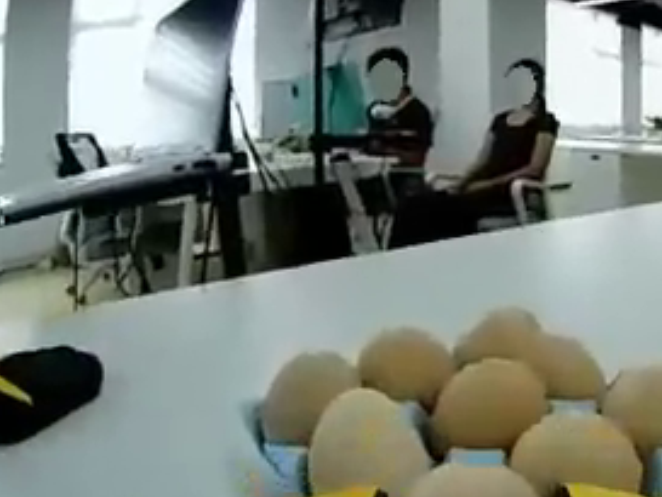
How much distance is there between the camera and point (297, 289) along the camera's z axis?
471 millimetres

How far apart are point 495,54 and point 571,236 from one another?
3.95 meters

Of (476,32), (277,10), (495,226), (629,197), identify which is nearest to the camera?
(495,226)

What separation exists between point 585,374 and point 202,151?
1.587 ft

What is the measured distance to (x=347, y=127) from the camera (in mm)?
1755

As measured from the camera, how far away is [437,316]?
0.38 meters

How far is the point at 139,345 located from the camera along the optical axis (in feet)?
1.21

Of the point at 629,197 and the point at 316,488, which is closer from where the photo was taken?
the point at 316,488

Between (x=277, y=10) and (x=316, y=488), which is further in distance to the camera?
(x=277, y=10)

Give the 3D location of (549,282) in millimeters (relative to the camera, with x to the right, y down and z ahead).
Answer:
(195, 31, 429)

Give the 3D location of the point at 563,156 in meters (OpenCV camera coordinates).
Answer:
(1.550, -0.637, 3.158)

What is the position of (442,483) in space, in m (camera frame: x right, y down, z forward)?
(0.023, 0.055, 0.108)

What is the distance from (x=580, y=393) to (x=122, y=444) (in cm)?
22.3

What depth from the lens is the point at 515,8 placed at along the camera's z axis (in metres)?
4.02

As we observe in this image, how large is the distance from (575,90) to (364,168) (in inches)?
169.05

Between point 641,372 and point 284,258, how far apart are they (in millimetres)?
2189

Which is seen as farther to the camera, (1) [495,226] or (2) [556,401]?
(1) [495,226]

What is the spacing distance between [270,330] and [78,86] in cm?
457.0

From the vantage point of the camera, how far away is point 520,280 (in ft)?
1.47

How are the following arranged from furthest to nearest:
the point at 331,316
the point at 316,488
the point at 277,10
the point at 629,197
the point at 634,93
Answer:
the point at 634,93, the point at 277,10, the point at 629,197, the point at 331,316, the point at 316,488

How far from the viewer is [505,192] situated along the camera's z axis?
2.17m

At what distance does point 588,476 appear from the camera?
0.12 meters

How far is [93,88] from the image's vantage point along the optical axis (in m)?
4.10
